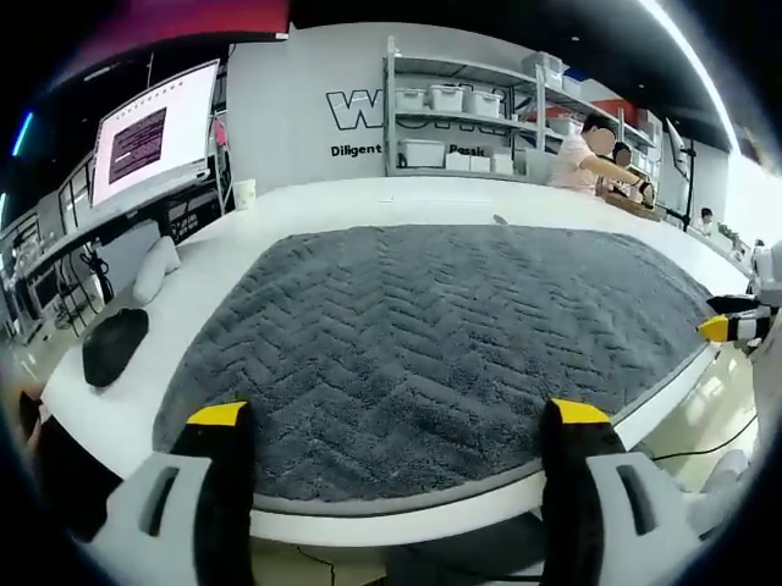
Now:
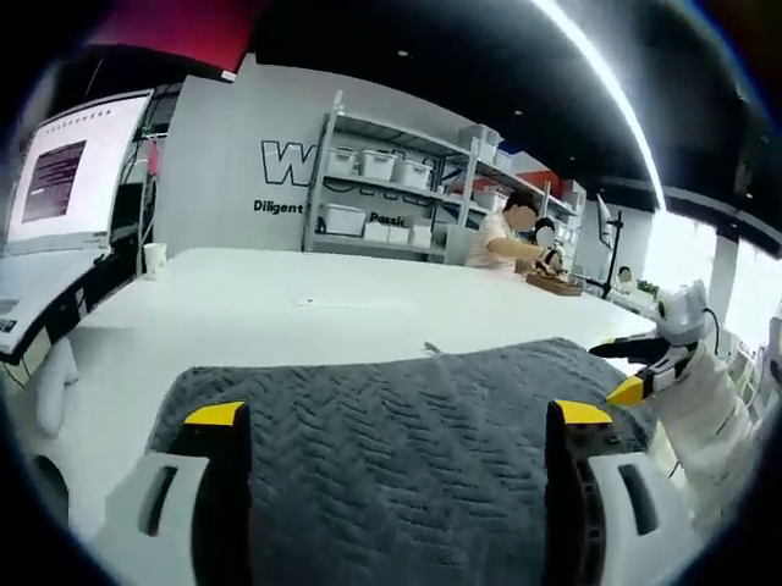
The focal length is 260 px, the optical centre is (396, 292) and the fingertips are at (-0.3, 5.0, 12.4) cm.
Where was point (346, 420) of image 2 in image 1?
[416, 248]
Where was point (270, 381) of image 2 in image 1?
[351, 235]
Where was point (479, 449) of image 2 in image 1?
[533, 275]
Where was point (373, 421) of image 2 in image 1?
[438, 250]
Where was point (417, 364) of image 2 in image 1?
[484, 226]
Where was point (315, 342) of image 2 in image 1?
[397, 221]
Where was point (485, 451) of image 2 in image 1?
[539, 276]
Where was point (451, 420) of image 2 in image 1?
[509, 256]
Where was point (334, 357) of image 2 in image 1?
[410, 220]
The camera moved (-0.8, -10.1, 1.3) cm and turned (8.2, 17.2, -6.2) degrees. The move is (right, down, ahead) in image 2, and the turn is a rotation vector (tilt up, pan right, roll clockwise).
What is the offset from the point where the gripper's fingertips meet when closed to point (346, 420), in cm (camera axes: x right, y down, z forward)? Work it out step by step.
Match in image 1: (416, 248)
Lens distortion: too large to triangulate
Depth ≈ 21.7 cm
Right of the camera ≈ -4.7 cm
Down from the camera ≈ 11.8 cm
From the fingertips = (right, down, depth) - fingertips = (-4.7, 11.8, 21.7) - (-0.3, 5.0, 12.4) = (-4.4, 6.8, 9.3) cm
Between the fingers? no
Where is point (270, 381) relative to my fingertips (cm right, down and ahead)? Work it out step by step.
Match in image 1: (351, 235)
Lens distortion: too large to triangulate
Depth ≈ 23.9 cm
Right of the camera ≈ -13.3 cm
Down from the camera ≈ 9.4 cm
From the fingertips = (right, down, depth) - fingertips = (-13.3, 9.4, 23.9) - (-0.3, 5.0, 12.4) = (-13.0, 4.4, 11.5) cm
Between the fingers? no
